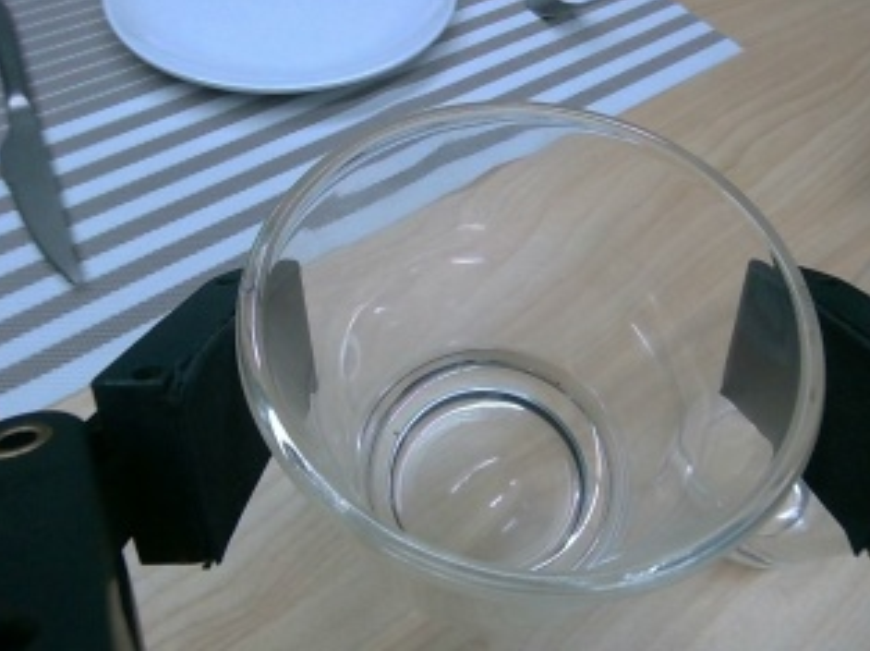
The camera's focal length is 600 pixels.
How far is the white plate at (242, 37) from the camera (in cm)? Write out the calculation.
Real size ~ 16.5 cm
Edge pixels: (123, 40), (433, 40)
Size in pixels = 433 - 123 = 310 px
Depth = focal length * real size / size in pixels = 600 * 16.5 / 310 = 31.9 cm
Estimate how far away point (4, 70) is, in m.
0.313
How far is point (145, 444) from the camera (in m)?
0.071
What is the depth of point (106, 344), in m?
0.243
